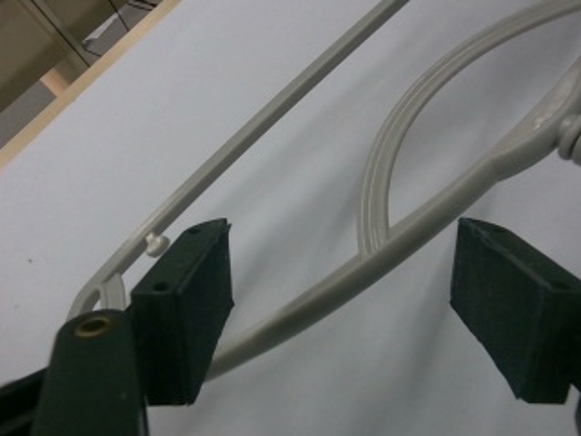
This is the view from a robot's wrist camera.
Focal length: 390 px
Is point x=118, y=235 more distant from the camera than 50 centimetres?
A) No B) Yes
A
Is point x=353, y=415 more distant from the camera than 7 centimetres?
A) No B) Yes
B
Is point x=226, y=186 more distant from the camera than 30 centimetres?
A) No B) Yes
A
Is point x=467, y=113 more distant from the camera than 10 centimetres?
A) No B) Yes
B
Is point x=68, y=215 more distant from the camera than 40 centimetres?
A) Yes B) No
B
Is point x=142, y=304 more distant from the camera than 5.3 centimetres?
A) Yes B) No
A
